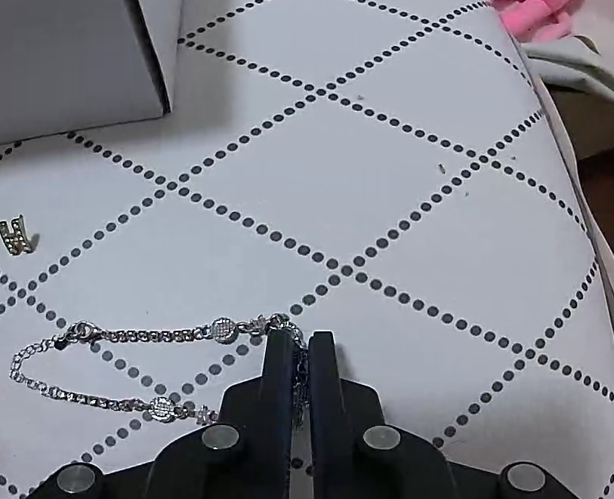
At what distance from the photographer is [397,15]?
0.176m

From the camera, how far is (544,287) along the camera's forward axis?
0.137 metres

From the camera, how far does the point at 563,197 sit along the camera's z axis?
14.9 cm

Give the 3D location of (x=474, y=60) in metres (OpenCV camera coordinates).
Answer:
(0.068, -0.075, 0.168)

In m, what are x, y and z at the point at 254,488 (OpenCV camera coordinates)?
(-0.008, 0.038, 0.066)

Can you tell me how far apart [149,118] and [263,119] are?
1.62 inches

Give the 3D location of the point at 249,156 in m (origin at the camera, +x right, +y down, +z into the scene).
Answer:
(-0.019, -0.030, 0.150)

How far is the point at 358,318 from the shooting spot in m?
0.133

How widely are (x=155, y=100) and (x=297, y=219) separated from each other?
0.207 feet

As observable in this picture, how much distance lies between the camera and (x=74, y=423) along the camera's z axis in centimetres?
11.9

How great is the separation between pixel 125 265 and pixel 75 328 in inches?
1.00

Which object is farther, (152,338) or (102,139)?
(102,139)

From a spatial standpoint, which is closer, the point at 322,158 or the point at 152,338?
the point at 152,338

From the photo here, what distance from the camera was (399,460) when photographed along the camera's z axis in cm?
6.8

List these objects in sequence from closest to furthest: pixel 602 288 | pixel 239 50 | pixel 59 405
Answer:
pixel 59 405
pixel 602 288
pixel 239 50

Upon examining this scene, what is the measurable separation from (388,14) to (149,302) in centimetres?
14.7

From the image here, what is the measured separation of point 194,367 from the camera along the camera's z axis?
0.416ft

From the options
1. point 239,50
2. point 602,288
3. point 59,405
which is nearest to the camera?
point 59,405

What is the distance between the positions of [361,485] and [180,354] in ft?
0.248

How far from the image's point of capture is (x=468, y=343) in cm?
13.0

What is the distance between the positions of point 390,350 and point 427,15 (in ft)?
0.457

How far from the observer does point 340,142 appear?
153 millimetres

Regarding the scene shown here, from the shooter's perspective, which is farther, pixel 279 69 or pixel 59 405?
pixel 279 69
